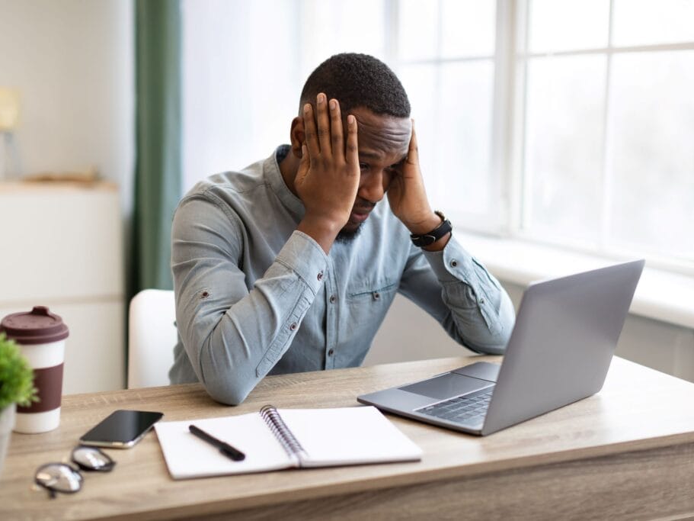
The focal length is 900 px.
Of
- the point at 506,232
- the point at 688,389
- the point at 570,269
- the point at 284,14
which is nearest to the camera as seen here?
the point at 688,389

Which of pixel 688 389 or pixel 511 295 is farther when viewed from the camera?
pixel 511 295

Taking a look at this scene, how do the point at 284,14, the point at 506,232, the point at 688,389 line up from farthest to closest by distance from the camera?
the point at 284,14 → the point at 506,232 → the point at 688,389

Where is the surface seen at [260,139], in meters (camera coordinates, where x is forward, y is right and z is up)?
(3.50, -0.34, 0.47)

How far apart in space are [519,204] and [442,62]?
60cm

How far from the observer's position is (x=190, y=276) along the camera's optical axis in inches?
62.9

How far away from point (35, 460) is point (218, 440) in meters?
0.24

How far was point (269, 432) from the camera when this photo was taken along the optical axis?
4.25ft

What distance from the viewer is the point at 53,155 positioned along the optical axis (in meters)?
3.71

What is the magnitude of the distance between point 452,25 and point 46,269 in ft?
5.67

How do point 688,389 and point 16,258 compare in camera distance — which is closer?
point 688,389

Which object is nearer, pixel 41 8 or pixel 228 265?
pixel 228 265

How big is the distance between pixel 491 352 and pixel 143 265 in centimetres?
201

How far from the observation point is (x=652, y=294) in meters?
2.07

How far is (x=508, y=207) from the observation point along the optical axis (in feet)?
9.67

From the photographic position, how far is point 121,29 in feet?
12.3

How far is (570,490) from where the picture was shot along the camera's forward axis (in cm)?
129

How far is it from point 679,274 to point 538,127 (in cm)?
73

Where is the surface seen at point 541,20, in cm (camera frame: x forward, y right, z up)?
(278, 60, 74)

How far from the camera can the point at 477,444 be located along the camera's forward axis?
1.28 m

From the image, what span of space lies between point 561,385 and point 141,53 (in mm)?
2530

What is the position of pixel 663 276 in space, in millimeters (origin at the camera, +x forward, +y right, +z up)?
(2300, 810, -41)

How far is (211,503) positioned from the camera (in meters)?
1.07
